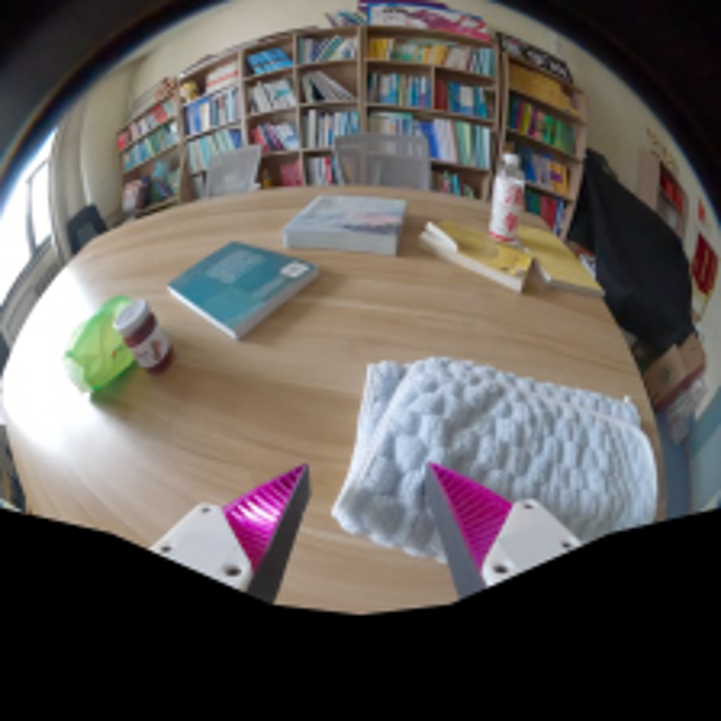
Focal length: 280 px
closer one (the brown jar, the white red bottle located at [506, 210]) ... the brown jar
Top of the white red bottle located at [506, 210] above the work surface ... 19.5 centimetres
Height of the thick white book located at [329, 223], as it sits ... 4.4 centimetres
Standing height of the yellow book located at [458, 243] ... 4.3 centimetres
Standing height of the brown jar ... 9.0 centimetres
